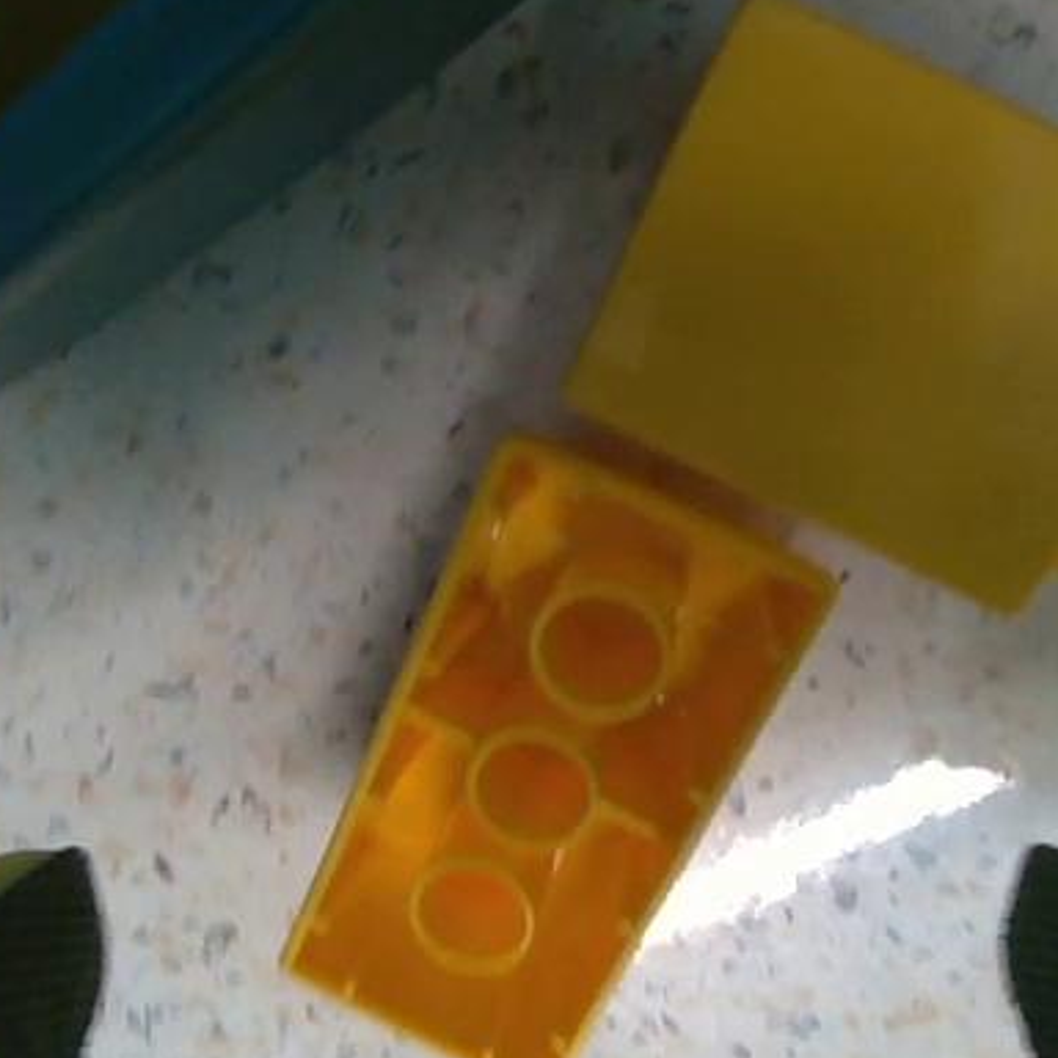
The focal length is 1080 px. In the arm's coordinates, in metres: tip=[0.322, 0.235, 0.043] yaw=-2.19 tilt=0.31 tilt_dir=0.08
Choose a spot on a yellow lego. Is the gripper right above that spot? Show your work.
Yellow lego: pixel (610, 640)
Going straight down, the gripper lands at: (578, 839)
Gap right in the image ~ 0.004 m
Gap up in the image ~ 0.021 m
Image right, in the arm's axes = (cos(yaw), sin(yaw)) = (cos(-2.19), sin(-2.19)) = (-0.580, -0.814)
Image up, in the arm's axes = (-sin(yaw), cos(yaw)) = (0.814, -0.580)
Move = gap right * image right + gap up * image up = 0.004 * (-0.580, -0.814) + 0.021 * (0.814, -0.580) = (0.015, -0.015) m
Goal = tip + move = (0.322, 0.235) + (0.015, -0.015) = (0.337, 0.220) m
Distance to move = sqrt(0.015**2 + (-0.015)**2) = 0.021 m
Lined up (within 0.02 m)? 0.021 >= 0.02, so no
